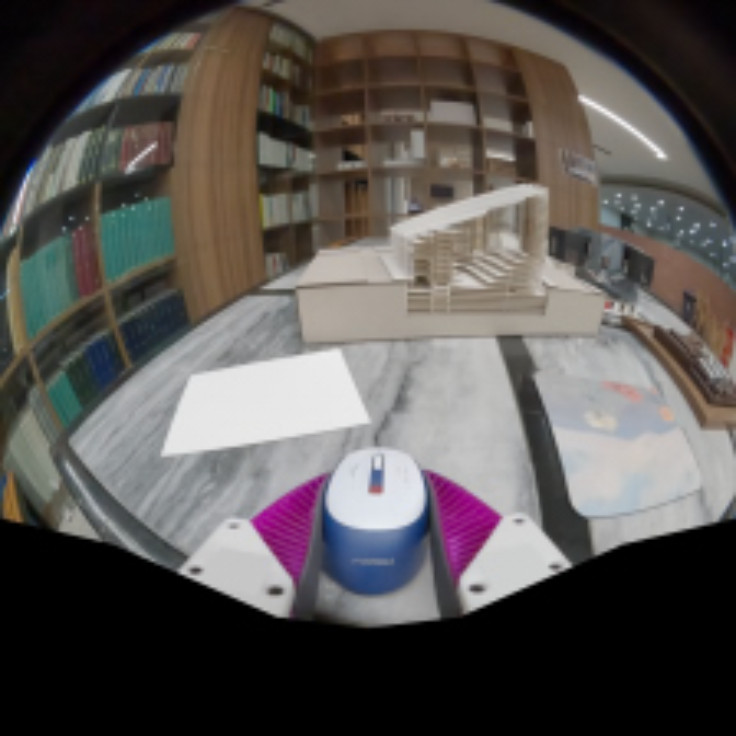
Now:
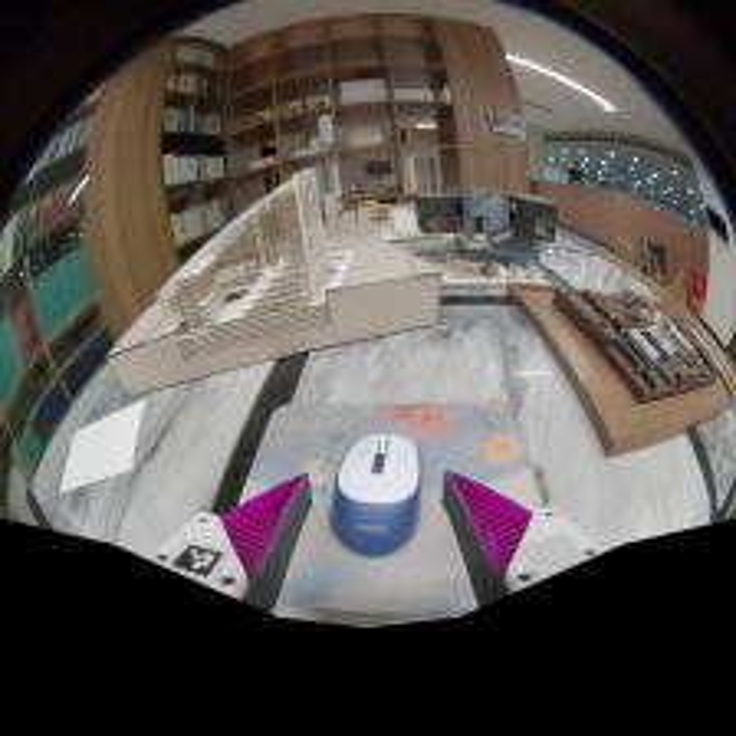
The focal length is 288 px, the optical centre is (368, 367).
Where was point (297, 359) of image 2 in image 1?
[514, 340]
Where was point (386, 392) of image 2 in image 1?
[598, 374]
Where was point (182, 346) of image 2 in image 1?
[411, 300]
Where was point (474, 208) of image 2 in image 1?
[602, 249]
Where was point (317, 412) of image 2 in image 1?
[565, 380]
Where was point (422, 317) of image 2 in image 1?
[591, 327]
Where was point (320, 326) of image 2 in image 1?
[535, 316]
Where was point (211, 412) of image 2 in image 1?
[462, 370]
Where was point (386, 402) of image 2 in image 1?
[602, 380]
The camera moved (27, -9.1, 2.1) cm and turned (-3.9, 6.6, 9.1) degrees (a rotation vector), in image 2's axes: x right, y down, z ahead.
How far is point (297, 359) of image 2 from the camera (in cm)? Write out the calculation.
Match in image 1: (514, 340)
Lens distortion: too large to triangulate
Estimated depth ≈ 40.3 cm
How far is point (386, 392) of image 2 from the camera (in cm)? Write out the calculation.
Match in image 1: (598, 374)
Lens distortion: too large to triangulate
Estimated depth ≈ 32.8 cm
